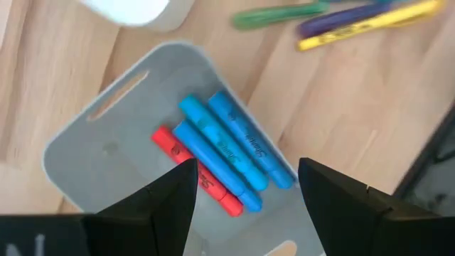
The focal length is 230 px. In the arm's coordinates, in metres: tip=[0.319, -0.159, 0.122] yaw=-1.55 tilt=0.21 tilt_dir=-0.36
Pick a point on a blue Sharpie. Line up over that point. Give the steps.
Blue Sharpie: pixel (225, 107)
Going straight down, the gripper lands at: (231, 132)
Offset right in the picture ≈ -0.005 m
Offset up in the picture ≈ 0.024 m
Picture right, in the arm's axes = (cos(yaw), sin(yaw)) = (cos(-1.55), sin(-1.55)) = (0.021, -1.000)
Picture up, in the arm's axes = (-sin(yaw), cos(yaw)) = (1.000, 0.021)
Move = offset right · picture right + offset up · picture up = -0.005 · (0.021, -1.000) + 0.024 · (1.000, 0.021) = (0.024, 0.006) m
New position = tip + move = (0.319, -0.159) + (0.024, 0.006) = (0.343, -0.153) m
Distance to move = √(0.024² + 0.006²) = 0.025 m
Lined up already (within 0.02 m)? 0.025 ≥ 0.02, so no
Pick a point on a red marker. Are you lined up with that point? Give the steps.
Red marker: pixel (163, 138)
Going straight down, the gripper lands at: (231, 132)
Offset right in the picture ≈ -0.064 m
Offset up in the picture ≈ -0.006 m
Picture right, in the arm's axes = (cos(yaw), sin(yaw)) = (cos(-1.55), sin(-1.55)) = (0.021, -1.000)
Picture up, in the arm's axes = (-sin(yaw), cos(yaw)) = (1.000, 0.021)
Move = offset right · picture right + offset up · picture up = -0.064 · (0.021, -1.000) + (-0.006) · (1.000, 0.021) = (-0.007, 0.064) m
New position = tip + move = (0.319, -0.159) + (-0.007, 0.064) = (0.312, -0.095) m
Distance to move = √((-0.007)² + 0.064²) = 0.064 m
Lined up (within 0.02 m)? 0.064 ≥ 0.02, so no
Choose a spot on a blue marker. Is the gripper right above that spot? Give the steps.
Blue marker: pixel (187, 134)
Going straight down, the gripper lands at: (231, 132)
Offset right in the picture ≈ -0.041 m
Offset up in the picture ≈ -0.001 m
Picture right, in the arm's axes = (cos(yaw), sin(yaw)) = (cos(-1.55), sin(-1.55)) = (0.021, -1.000)
Picture up, in the arm's axes = (-sin(yaw), cos(yaw)) = (1.000, 0.021)
Move = offset right · picture right + offset up · picture up = -0.041 · (0.021, -1.000) + (-0.001) · (1.000, 0.021) = (-0.002, 0.041) m
New position = tip + move = (0.319, -0.159) + (-0.002, 0.041) = (0.317, -0.118) m
Distance to move = √((-0.002)² + 0.041²) = 0.041 m
Lined up (within 0.02 m)? 0.041 ≥ 0.02, so no
